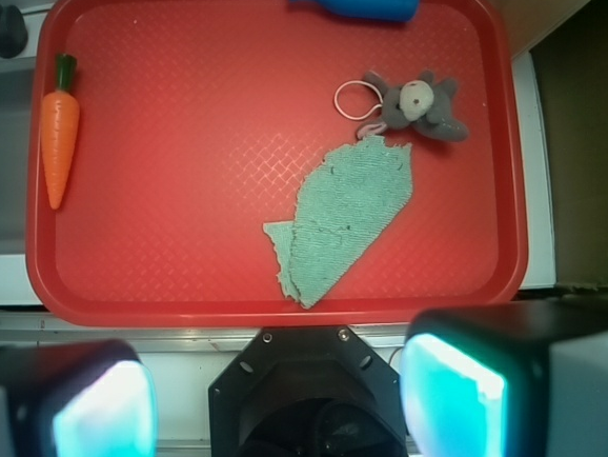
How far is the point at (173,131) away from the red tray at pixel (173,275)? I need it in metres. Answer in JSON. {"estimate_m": 0.124}
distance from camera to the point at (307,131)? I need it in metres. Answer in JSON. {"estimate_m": 0.302}
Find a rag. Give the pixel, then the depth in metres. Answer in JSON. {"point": [344, 211], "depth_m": 0.294}
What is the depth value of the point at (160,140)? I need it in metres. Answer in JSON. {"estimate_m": 0.292}
